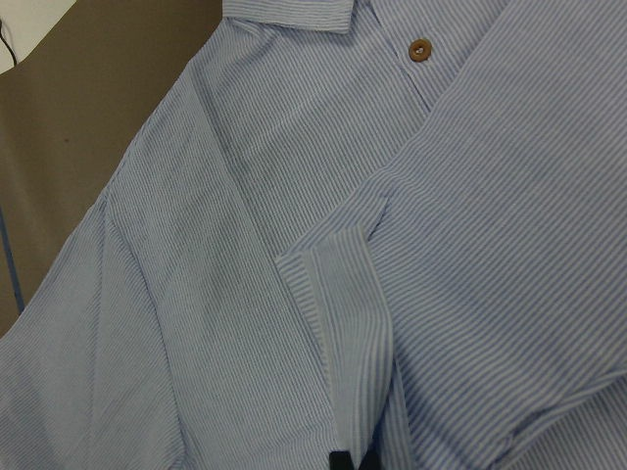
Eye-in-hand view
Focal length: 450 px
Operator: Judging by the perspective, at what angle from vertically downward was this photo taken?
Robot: 28°
